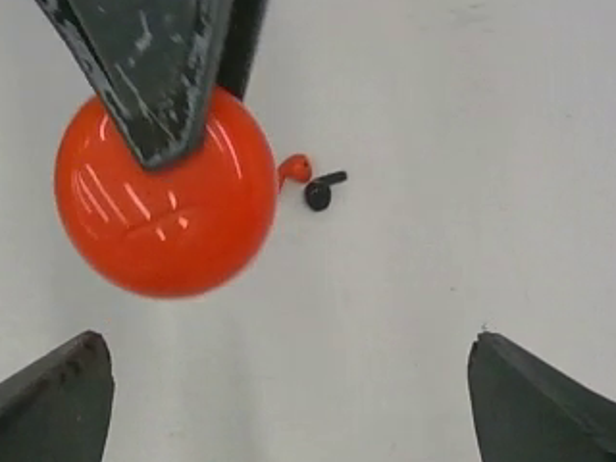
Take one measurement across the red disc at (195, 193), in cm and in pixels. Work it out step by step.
Real size ≈ 4.6 cm
Edge pixels: (57, 202), (276, 188)
Apparent size = √((276 - 57)² + (202 - 188)²) = 219 px
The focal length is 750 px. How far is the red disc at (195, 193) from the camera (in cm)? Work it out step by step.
Depth = focal length · real size / apparent size = 750 · 4.6 / 219 = 15.8 cm
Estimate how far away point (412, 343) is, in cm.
40.6
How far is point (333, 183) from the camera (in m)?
0.423
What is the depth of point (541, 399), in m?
0.110
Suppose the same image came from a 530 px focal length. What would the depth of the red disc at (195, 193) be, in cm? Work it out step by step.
Depth = focal length · real size / apparent size = 530 · 4.6 / 219 = 11.1 cm
